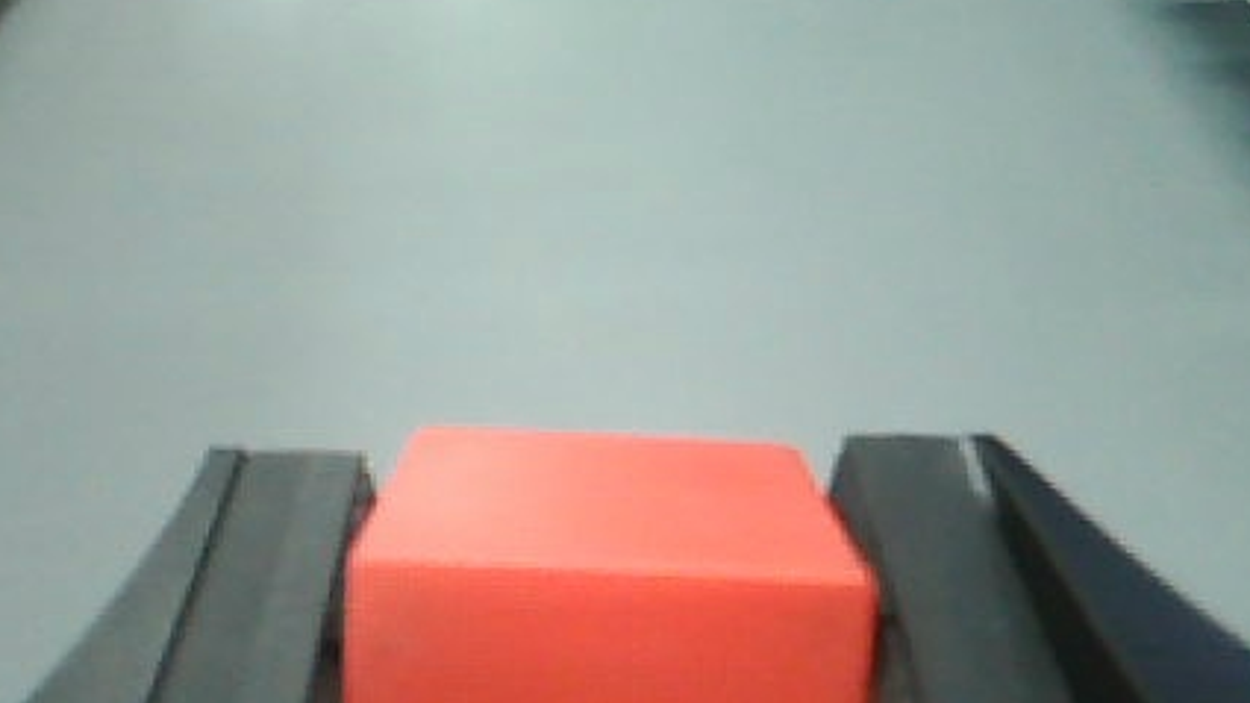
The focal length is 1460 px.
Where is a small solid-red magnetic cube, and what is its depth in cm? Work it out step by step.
Pixel: (607, 633)
Endpoints: (345, 661), (869, 661)
Span in the image = 869 - 345 = 524 px
Real span ≈ 3.4 cm
Distance = focal length * real span / span in the image = 1460 * 3.4 / 524 = 9.5 cm
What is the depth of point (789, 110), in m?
1.958
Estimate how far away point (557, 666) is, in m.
0.093
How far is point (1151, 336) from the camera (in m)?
1.554
